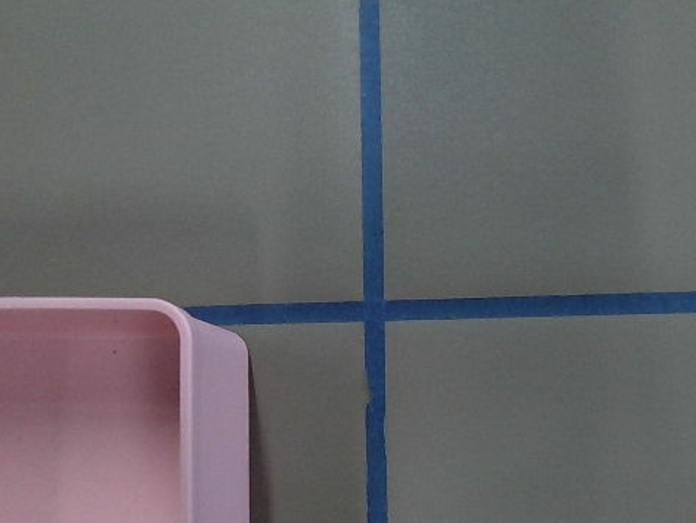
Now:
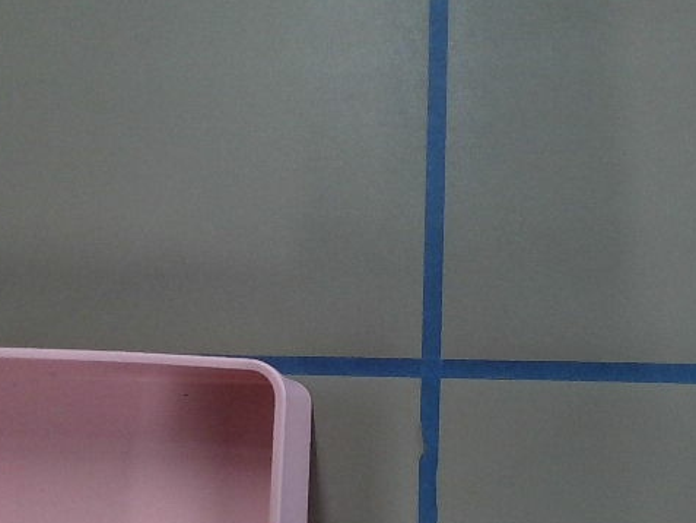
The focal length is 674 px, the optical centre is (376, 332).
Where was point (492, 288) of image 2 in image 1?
[436, 221]
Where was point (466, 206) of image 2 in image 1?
[405, 134]
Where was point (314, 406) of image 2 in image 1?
[251, 358]
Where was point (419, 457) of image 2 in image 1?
[365, 407]
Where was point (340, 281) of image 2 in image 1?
[273, 222]
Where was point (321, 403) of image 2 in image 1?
[259, 354]
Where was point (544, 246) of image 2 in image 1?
[491, 172]
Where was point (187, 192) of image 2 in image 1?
[105, 134]
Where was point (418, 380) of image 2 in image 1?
[361, 325]
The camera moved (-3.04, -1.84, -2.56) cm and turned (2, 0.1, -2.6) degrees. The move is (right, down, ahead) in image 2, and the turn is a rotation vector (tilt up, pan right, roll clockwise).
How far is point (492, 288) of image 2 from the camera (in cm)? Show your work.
In image 1: (436, 221)
Lens distortion: small
With the camera's turn undone = (436, 221) rotated by (-2, -0.1, 2.6) degrees = (439, 248)
Shift in x = 439 - 492 = -53 px
Pixels from centre = 439 - 376 = 63 px
Depth = (focal length × move right - pixels from centre × move ahead) / shift = (674 × (-3.04) - 63 × (-2.56)) / (-53) = (-2048.96 - (-161.28)) / (-53) = -1887.68 / (-53) = 35.6 cm
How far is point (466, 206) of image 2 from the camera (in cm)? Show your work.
In image 1: (405, 134)
Lens distortion: small
With the camera's turn undone = (405, 134) rotated by (-2, -0.1, 2.6) degrees = (412, 161)
Shift in x = 412 - 466 = -54 px
Pixels from centre = 412 - 376 = 36 px
Depth = (focal length × move right - pixels from centre × move ahead) / shift = (674 × (-3.04) - 36 × (-2.56)) / (-54) = (-2048.96 - (-92.16)) / (-54) = -1956.8 / (-54) = 36.2 cm
